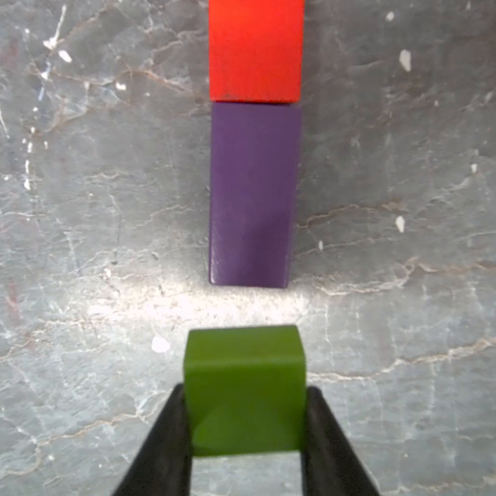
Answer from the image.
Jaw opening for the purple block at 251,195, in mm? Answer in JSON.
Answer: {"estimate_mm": 30}
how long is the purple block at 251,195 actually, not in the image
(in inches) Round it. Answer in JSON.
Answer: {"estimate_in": 2}
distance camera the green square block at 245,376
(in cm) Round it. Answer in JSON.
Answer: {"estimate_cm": 8}
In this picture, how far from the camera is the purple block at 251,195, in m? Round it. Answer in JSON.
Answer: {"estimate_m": 0.11}
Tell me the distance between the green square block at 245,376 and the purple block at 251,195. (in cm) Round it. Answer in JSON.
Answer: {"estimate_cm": 5}
